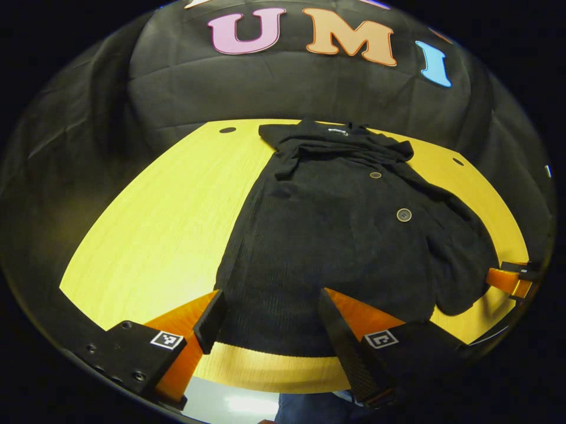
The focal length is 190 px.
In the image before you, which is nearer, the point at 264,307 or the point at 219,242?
the point at 264,307

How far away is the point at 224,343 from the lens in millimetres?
118

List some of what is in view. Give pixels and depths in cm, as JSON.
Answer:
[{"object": "yellow wood-grain counter", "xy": [161, 224], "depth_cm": 22.2}, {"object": "rumpled collar", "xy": [335, 138], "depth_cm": 32.6}, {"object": "black knitted button-front garment", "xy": [344, 235], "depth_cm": 20.1}]

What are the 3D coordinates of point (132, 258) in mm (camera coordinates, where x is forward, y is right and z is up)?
(176, -193, -68)

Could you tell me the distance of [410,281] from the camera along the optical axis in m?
0.147

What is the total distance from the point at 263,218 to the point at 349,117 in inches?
21.58

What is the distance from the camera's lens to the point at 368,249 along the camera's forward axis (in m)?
0.185

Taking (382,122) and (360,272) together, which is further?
(382,122)

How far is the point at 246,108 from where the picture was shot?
577 millimetres

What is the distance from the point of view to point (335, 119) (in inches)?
21.74

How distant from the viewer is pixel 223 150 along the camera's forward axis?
0.383m

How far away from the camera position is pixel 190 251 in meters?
0.192

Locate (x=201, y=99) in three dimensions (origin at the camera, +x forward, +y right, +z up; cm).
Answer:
(55.8, -31.3, 51.0)

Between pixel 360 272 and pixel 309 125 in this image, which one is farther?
pixel 309 125

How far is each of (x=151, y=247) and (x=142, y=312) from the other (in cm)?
9.7

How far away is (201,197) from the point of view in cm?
26.2

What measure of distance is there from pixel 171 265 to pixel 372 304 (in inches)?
8.45

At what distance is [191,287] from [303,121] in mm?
486
